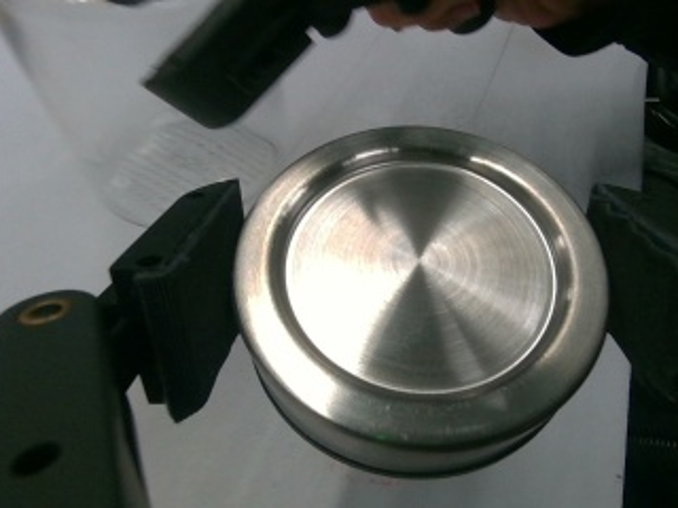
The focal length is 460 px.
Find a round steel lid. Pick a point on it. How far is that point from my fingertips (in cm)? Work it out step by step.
Where the fingertips would meet: pixel (406, 234), depth ≈ 10.8 cm
Round steel lid: pixel (420, 284), depth ≈ 8.4 cm
Ahead = object depth - fingertip depth = 8.4 - 10.8 = -2.4 cm
Right of the fingertips ≈ 0.2 cm
Down from the fingertips ≈ 1.0 cm
Straight-line distance = √(ahead² + right² + down²) = √((-2.4)² + 0.2² + 1.0²) = 2.6 cm
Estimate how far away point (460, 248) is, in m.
0.088
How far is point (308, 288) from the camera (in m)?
0.083
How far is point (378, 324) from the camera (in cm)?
8.0
